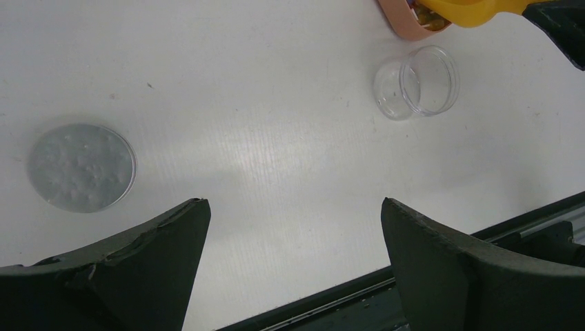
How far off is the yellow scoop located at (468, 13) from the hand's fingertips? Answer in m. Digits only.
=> 0.334
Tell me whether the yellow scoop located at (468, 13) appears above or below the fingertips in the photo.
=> above
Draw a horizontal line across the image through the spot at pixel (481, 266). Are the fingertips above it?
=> yes
